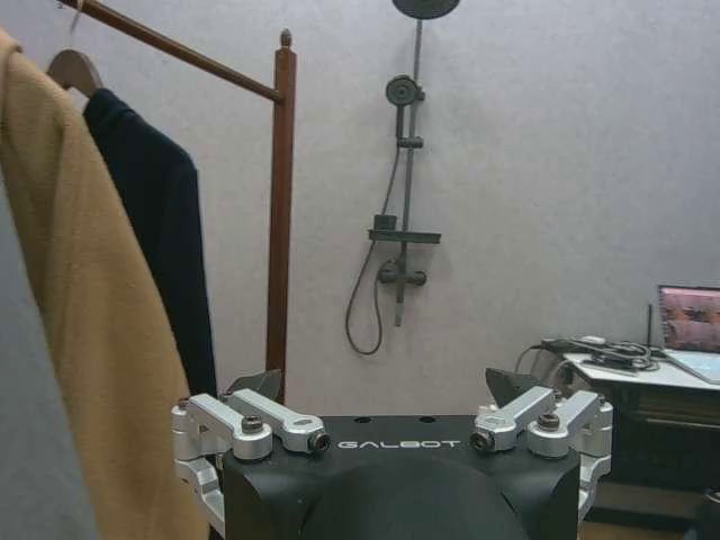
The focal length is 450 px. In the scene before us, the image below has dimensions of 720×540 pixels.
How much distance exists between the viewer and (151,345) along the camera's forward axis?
1.392 feet

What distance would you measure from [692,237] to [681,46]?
698mm

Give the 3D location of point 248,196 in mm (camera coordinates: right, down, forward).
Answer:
(-471, -331, 1834)

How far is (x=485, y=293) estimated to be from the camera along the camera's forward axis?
175.0 centimetres

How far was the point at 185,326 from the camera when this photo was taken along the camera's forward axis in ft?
1.77

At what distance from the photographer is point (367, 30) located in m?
1.72

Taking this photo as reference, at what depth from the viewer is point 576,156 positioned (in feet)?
5.47

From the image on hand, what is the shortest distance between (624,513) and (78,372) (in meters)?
1.94

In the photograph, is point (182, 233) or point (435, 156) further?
point (435, 156)

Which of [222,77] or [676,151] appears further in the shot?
[676,151]

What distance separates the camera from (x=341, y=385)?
184.9cm

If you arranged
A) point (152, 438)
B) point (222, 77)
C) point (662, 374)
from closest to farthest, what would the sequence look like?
point (152, 438) < point (222, 77) < point (662, 374)

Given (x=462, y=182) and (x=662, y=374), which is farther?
(x=462, y=182)

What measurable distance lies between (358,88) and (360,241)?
60.6 cm

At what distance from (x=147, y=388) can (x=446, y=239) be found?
1.46 meters

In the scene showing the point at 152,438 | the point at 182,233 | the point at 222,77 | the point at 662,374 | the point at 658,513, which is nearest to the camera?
the point at 152,438

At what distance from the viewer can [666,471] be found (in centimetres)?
133.0

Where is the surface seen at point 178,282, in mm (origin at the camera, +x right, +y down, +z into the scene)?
(-223, 8, 537)

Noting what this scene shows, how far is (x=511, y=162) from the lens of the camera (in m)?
1.70

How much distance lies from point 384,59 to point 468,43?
1.073 ft

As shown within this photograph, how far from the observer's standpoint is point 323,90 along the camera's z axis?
69.42 inches

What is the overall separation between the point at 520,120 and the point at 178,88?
4.573ft

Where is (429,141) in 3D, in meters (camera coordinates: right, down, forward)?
(0.265, -0.529, 1.730)
